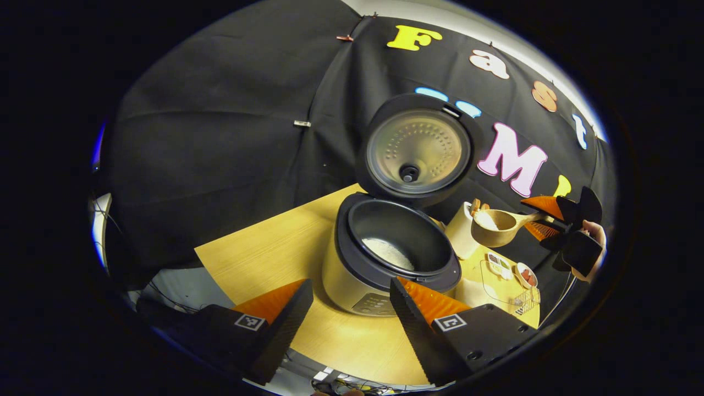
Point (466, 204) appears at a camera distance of 55.7 cm.
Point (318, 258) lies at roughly 35.8 cm from the camera.
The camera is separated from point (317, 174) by 95.6 cm.
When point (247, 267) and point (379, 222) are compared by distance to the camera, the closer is point (247, 267).
